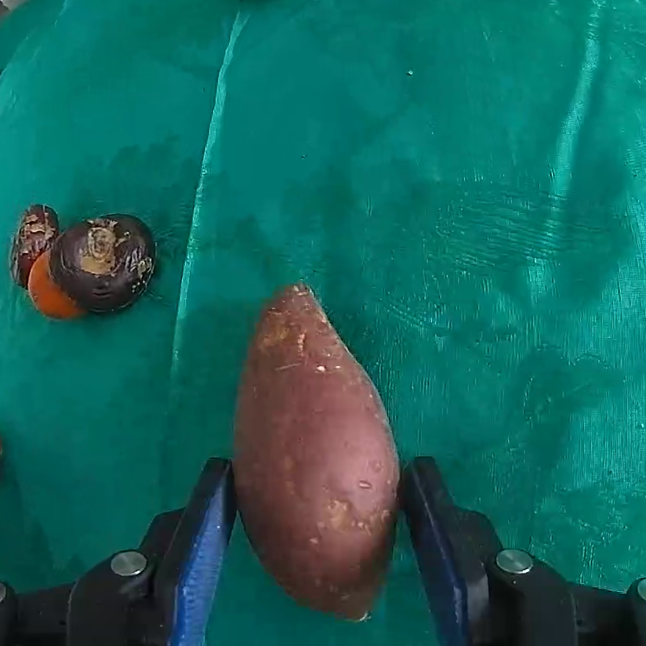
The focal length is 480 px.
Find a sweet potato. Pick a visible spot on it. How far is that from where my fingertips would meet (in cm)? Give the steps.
Where the fingertips would meet: pixel (321, 480), depth ~ 12.9 cm
Sweet potato: pixel (313, 459), depth ~ 9.6 cm
Ahead = object depth - fingertip depth = 9.6 - 12.9 = -3.3 cm
Right of the fingertips ~ -0.2 cm
Down from the fingertips ~ -1.4 cm
Total distance = sqrt(ahead**2 + right**2 + down**2) = sqrt((-3.3)**2 + (-0.2)**2 + (-1.4)**2) = 3.6 cm
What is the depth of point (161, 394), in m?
0.17
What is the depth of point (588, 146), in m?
0.12
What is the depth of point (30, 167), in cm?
25.9
